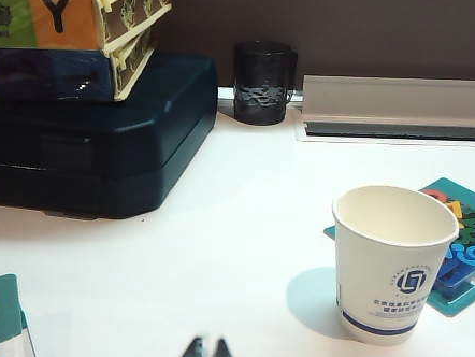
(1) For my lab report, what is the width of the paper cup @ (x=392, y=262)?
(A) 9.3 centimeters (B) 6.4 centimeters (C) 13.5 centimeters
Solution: (B) 6.4 centimeters
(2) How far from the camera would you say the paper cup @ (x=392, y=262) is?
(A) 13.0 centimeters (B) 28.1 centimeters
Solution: (B) 28.1 centimeters
